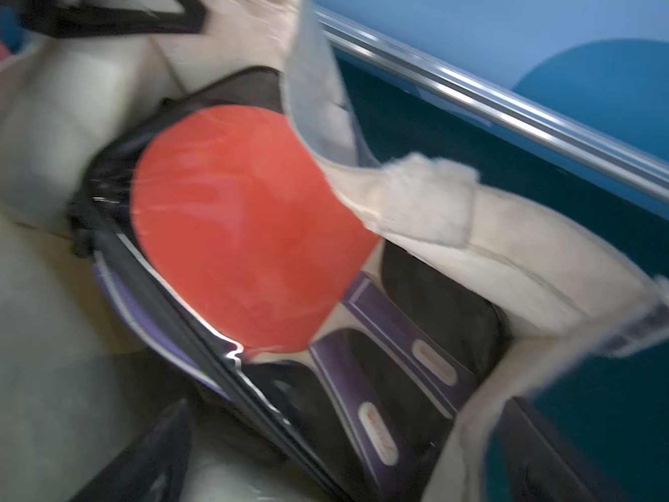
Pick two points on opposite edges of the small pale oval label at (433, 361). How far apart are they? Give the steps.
Actual size ≈ 3.5 cm
Edge pixels: (413, 343), (456, 382)
Size in the image = √((456 − 413)² + (382 − 343)²) = 58 px
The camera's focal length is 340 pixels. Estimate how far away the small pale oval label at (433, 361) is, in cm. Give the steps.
Depth = focal length × actual size ÷ size in the image = 340 × 3.5 ÷ 58 = 20.5 cm
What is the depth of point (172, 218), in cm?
20.3
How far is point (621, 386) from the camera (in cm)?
37.9
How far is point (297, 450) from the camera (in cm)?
17.9
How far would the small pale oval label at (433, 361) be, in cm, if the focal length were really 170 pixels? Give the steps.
Depth = focal length × actual size ÷ size in the image = 170 × 3.5 ÷ 58 = 10.3 cm
